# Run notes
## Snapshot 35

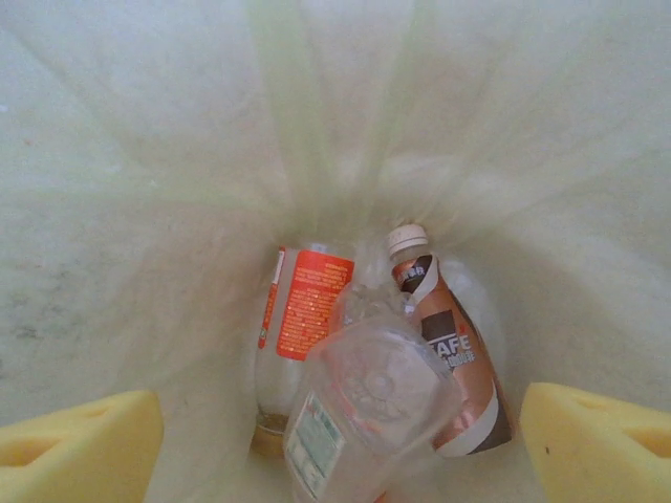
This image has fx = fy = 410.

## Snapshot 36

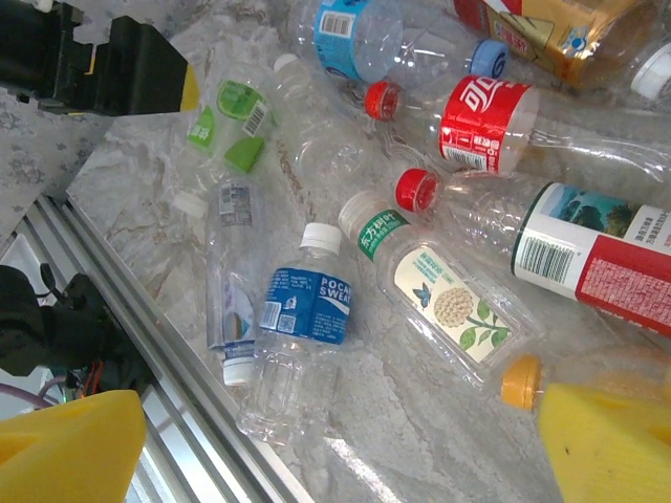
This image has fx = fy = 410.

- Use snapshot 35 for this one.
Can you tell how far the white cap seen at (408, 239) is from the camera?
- 31.2 centimeters
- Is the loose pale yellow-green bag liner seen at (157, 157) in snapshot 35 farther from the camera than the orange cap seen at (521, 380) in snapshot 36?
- no
